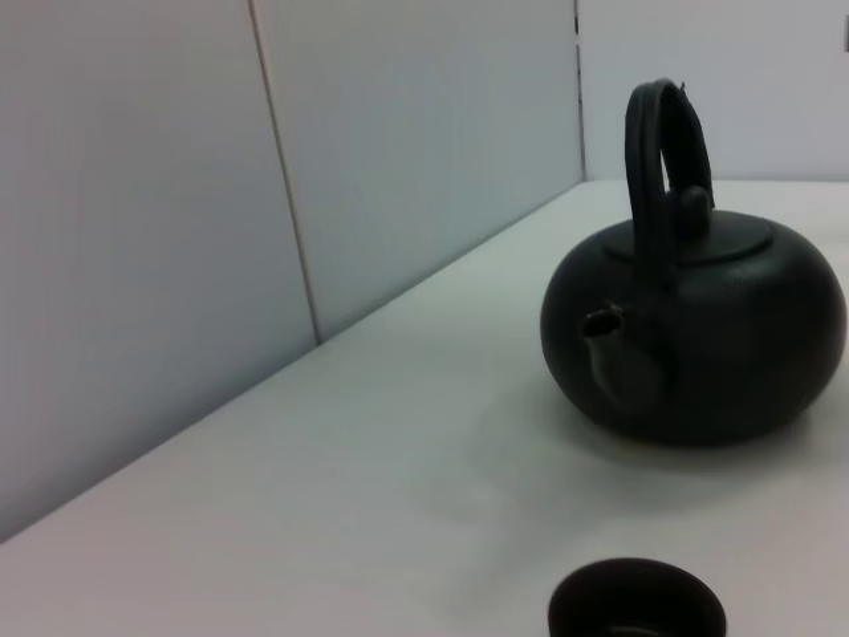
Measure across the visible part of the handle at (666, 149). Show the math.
Real size ~ 7.2 cm
Edges: (659, 80), (676, 249)
Size in pixels = sqrt((676 - 659)**2 + (249 - 80)**2) = 170 px
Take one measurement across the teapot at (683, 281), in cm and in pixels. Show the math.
Real size ~ 11.4 cm
Edges: (560, 385), (758, 218)
Size in pixels = sqrt((758 - 560)**2 + (385 - 218)**2) = 259 px
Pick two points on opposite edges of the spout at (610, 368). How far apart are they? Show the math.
Real size ~ 2.2 cm
Edges: (594, 381), (640, 347)
Size in pixels = sqrt((640 - 594)**2 + (381 - 347)**2) = 57 px
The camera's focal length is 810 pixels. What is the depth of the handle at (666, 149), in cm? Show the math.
Depth = focal length * real size / size in pixels = 810 * 7.2 / 170 = 34.3 cm
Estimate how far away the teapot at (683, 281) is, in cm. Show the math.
Depth = focal length * real size / size in pixels = 810 * 11.4 / 259 = 35.7 cm
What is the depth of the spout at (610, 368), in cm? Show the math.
Depth = focal length * real size / size in pixels = 810 * 2.2 / 57 = 31.3 cm
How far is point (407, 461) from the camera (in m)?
0.387
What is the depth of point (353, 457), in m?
0.398
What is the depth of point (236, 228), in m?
0.471
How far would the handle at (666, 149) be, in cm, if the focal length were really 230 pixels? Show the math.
Depth = focal length * real size / size in pixels = 230 * 7.2 / 170 = 9.7 cm
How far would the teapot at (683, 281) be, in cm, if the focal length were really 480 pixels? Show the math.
Depth = focal length * real size / size in pixels = 480 * 11.4 / 259 = 21.1 cm
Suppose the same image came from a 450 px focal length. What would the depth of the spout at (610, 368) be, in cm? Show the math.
Depth = focal length * real size / size in pixels = 450 * 2.2 / 57 = 17.4 cm
